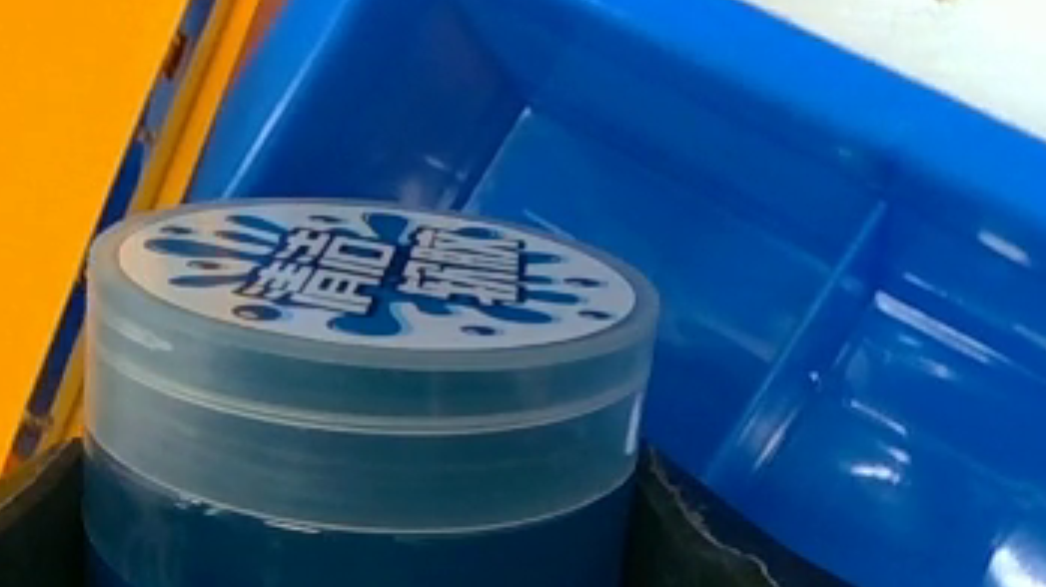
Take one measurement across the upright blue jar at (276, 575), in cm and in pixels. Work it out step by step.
Actual span ≈ 5.6 cm
Opposite edges: (89, 572), (619, 581)
Span in pixels = √((619 - 89)² + (581 - 572)²) = 530 px
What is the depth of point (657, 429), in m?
0.234
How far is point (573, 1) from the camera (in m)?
0.180
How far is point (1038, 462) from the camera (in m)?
0.211
